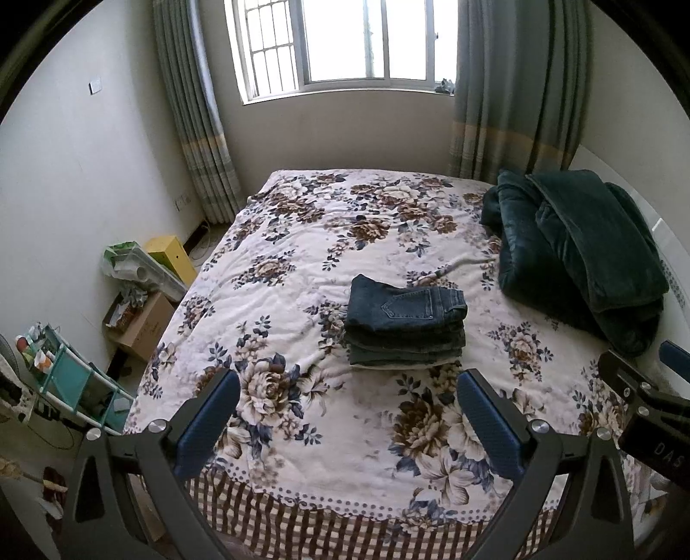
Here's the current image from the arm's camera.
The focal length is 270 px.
the folded jeans @ (405, 327) distance to camera (inches): 24.6
the spot at pixel (134, 244) to the folded jeans @ (405, 327) dist (inches): 58.7
the spot at pixel (154, 224) farther than the spot at pixel (493, 489) by (inches): 44.8
the spot at pixel (417, 117) observed depth (inches): 55.7
camera distance the spot at pixel (134, 244) minus the spot at pixel (406, 316) (inches): 18.8
